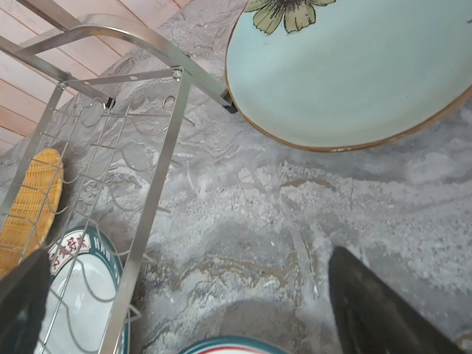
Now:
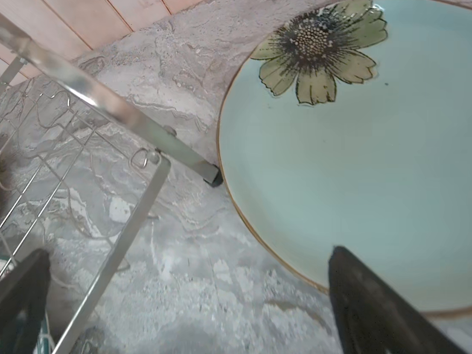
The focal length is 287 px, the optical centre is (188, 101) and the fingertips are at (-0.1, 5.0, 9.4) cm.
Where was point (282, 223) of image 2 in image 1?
[286, 121]
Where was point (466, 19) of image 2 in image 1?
out of view
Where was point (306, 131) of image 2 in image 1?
[296, 51]
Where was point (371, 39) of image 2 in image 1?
out of view
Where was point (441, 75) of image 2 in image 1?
out of view
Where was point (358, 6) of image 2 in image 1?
out of view
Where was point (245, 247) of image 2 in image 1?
[261, 152]
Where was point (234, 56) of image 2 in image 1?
[234, 19]
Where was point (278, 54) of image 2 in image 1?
[266, 3]
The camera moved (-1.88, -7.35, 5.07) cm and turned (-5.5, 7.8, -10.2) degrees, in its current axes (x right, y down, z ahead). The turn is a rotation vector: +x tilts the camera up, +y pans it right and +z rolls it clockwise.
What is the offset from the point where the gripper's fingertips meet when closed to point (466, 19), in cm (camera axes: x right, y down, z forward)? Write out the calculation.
In image 1: out of view, so can't triangulate
Estimated depth ≈ 18.6 cm
Right of the camera ≈ 18.2 cm
Down from the camera ≈ -5.0 cm
Offset = (right, down, depth) − fingertips = (18.2, -5.0, 18.6) − (-0.1, 5.0, 9.4) = (18.3, -10.0, 9.2) cm
Between the fingers? no
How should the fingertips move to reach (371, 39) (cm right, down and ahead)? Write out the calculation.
In image 1: out of view, so can't triangulate
Estimated depth ≈ 22.0 cm
Right of the camera ≈ 14.2 cm
Down from the camera ≈ -4.5 cm
Offset = (right, down, depth) − fingertips = (14.2, -4.5, 22.0) − (-0.1, 5.0, 9.4) = (14.3, -9.5, 12.6) cm
Between the fingers? no
